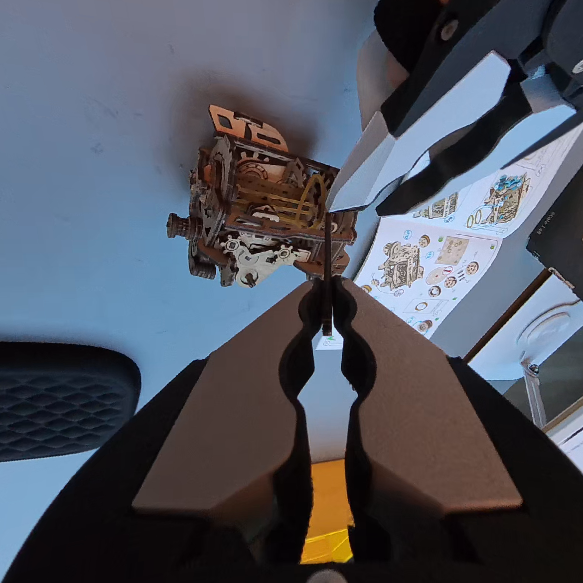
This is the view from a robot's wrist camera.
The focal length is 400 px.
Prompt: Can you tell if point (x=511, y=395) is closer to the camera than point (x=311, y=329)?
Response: Nope.

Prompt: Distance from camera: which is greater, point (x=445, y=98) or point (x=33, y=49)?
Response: Point (x=33, y=49).

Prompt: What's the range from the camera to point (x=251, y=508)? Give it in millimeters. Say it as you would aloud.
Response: Sixty-six millimetres.

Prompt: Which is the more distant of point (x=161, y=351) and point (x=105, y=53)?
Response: Point (x=161, y=351).

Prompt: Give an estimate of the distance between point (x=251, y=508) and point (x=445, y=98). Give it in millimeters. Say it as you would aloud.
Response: One hundred thirty-eight millimetres.

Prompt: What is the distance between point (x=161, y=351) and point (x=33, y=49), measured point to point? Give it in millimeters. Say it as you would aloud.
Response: Two hundred eleven millimetres.

